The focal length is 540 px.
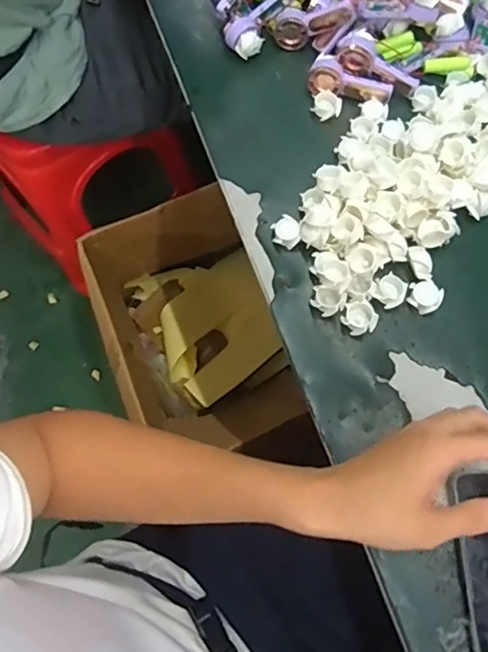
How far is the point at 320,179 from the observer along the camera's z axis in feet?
1.73

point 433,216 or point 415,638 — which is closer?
point 415,638

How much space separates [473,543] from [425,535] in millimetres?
131

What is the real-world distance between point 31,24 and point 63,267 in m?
0.64

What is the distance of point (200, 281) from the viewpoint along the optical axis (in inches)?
49.24

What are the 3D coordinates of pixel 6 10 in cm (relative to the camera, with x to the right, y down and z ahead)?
(-30.1, -40.3, 68.2)

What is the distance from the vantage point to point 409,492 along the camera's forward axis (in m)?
0.36

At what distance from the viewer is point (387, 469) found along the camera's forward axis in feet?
1.21

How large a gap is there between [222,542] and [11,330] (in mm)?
974

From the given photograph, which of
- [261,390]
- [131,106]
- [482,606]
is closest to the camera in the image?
[482,606]

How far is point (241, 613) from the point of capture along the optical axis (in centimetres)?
52.7

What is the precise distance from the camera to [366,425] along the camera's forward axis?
1.606 feet

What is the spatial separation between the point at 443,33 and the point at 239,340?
28.33 inches

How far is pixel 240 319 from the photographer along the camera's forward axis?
1.16 meters

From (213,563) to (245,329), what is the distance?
64.3 cm

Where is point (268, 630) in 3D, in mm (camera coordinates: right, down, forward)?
(26, 278, 532)

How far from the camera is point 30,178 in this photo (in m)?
0.98

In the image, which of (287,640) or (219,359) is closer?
(287,640)

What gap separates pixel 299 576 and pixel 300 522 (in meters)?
0.20

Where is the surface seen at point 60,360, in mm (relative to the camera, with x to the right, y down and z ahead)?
(-416, 73, 1307)

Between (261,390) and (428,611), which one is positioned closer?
(428,611)

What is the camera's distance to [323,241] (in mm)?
511

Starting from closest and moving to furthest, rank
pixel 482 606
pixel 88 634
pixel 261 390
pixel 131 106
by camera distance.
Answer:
pixel 88 634 < pixel 482 606 < pixel 131 106 < pixel 261 390
